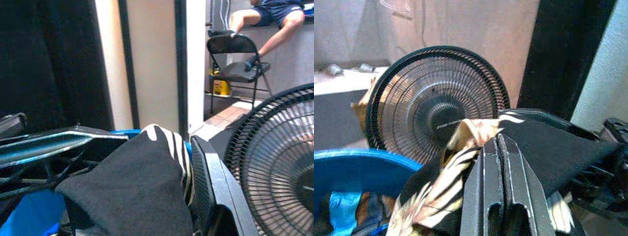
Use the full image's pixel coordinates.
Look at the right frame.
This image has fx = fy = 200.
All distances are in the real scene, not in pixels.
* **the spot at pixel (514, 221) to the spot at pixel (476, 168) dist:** 0.024 m
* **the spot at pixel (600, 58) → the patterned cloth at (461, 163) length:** 0.407 m
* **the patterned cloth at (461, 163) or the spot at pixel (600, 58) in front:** the patterned cloth at (461, 163)
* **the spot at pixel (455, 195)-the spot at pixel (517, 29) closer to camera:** the spot at pixel (455, 195)
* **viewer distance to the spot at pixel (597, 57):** 0.381 m
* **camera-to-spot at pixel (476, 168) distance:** 0.082 m
